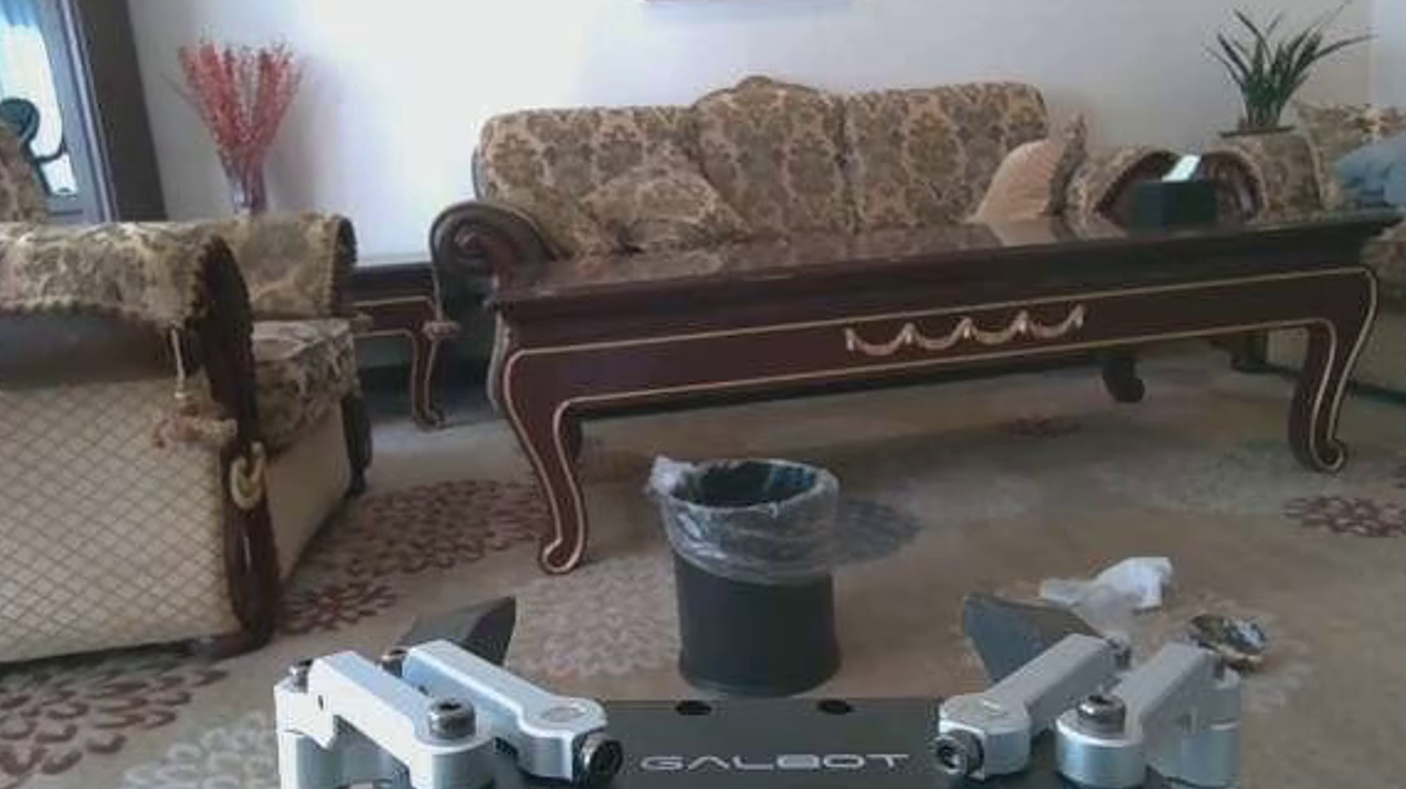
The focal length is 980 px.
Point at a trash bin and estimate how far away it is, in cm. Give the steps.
Pixel: (751, 526)
Endpoints: (677, 576), (830, 576)
Size in the image = 830 − 677 = 153 px
Actual size ≈ 20.1 cm
Depth = focal length × actual size / size in the image = 980 × 20.1 / 153 = 128.7 cm
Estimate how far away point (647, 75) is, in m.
3.613
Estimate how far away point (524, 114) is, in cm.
332.9
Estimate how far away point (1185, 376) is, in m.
2.871
